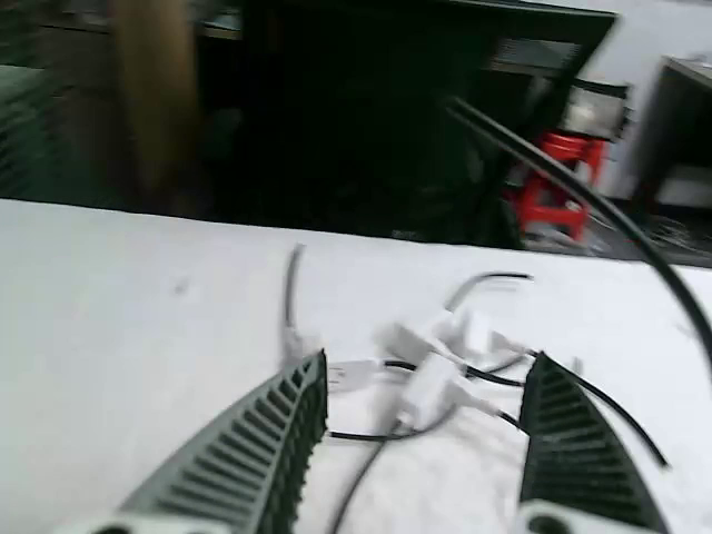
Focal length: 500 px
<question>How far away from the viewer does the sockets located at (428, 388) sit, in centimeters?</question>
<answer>32.4</answer>
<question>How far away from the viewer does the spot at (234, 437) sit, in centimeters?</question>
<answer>9.6</answer>
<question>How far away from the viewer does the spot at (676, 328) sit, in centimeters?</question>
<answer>41.6</answer>
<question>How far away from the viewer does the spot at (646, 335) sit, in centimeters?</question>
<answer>40.4</answer>
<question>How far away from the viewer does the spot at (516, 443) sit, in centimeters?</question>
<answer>31.1</answer>
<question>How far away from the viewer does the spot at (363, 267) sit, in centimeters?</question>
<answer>43.1</answer>
